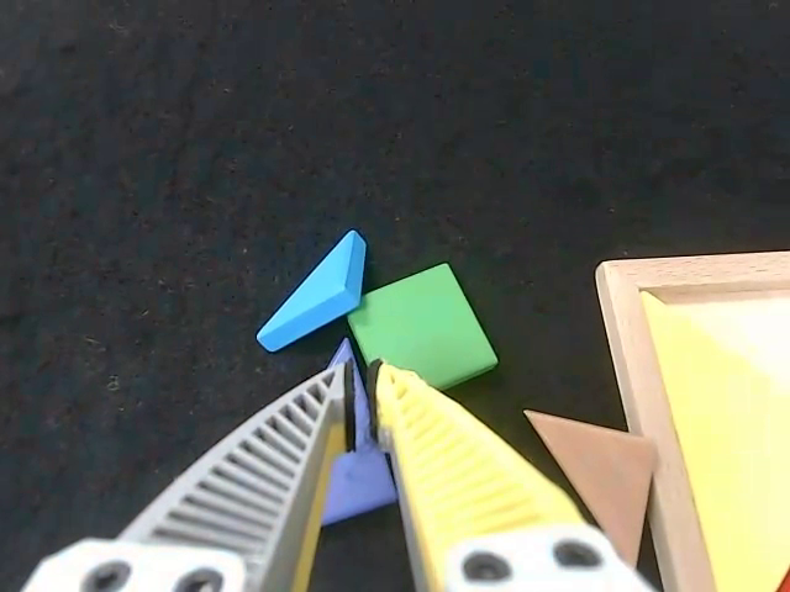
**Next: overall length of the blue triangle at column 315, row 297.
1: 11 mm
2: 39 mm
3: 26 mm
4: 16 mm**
2: 39 mm

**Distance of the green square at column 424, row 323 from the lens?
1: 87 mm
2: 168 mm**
2: 168 mm

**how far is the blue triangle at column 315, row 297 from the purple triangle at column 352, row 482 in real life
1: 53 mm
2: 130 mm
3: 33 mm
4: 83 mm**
1: 53 mm

